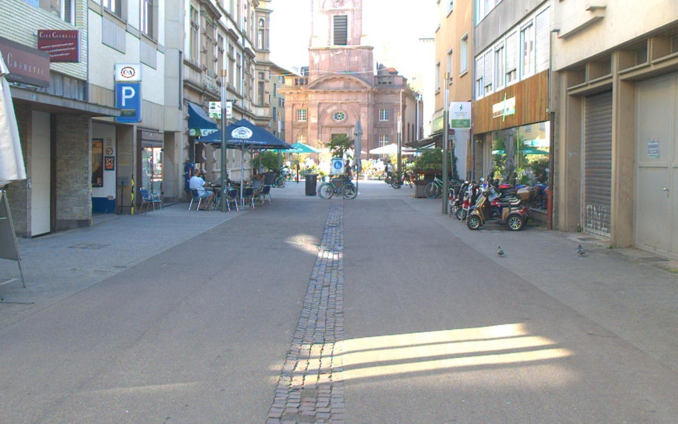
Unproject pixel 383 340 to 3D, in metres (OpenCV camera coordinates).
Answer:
(0.40, 1.12, 7.34)

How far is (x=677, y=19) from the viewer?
12.3 meters

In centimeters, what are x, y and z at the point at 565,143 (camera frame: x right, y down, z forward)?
(541, -157, 1899)

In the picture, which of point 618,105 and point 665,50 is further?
point 618,105

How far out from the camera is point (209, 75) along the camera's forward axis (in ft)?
121

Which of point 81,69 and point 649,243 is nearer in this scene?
point 649,243

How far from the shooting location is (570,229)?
19.0 m

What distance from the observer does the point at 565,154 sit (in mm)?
18981

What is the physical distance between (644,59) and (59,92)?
1204 centimetres

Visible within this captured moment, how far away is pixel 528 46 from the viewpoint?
22219 mm

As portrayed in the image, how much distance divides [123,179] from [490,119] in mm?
12506

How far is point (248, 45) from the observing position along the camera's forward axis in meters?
51.4

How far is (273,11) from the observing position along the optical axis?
57184mm

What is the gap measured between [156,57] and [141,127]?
280 cm

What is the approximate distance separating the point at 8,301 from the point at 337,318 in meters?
3.68

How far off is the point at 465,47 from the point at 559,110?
53.9 ft

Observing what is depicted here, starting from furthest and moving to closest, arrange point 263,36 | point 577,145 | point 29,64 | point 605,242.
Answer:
point 263,36
point 577,145
point 605,242
point 29,64

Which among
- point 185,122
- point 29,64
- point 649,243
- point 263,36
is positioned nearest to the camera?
point 29,64

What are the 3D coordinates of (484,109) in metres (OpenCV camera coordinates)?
(5.29, -3.55, 28.91)

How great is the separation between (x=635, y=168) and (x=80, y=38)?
437 inches

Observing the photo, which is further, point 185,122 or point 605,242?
point 185,122

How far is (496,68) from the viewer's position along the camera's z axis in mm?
26979

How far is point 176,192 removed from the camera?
29.9 m
